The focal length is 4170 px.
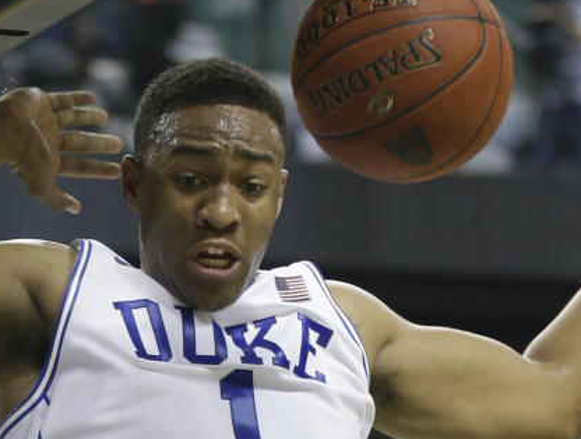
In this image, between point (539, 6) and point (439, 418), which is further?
point (539, 6)

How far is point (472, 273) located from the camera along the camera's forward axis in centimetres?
1676

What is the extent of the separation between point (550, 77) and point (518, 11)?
1.21 feet

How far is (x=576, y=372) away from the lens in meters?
5.84

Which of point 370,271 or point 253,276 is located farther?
point 370,271

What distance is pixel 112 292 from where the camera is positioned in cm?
536

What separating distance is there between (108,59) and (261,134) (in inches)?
404

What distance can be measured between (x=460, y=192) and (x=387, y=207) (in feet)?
1.03

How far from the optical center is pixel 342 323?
223 inches

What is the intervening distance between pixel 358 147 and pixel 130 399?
101cm

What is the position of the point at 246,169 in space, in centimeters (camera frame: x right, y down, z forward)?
(-6, -6, 531)

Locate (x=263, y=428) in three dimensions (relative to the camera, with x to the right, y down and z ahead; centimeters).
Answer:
(-3, 26, 527)

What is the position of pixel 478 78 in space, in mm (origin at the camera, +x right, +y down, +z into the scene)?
(279, -208, 6189)

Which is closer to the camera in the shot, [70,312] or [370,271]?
[70,312]

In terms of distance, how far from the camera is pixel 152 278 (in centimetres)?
549

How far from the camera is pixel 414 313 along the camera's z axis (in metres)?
17.2

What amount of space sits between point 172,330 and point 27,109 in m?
0.35

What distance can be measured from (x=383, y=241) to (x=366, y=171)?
1024cm

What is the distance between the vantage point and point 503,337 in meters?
18.6

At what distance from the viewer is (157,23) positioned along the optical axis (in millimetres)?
15777

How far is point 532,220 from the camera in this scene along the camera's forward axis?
54.9 ft
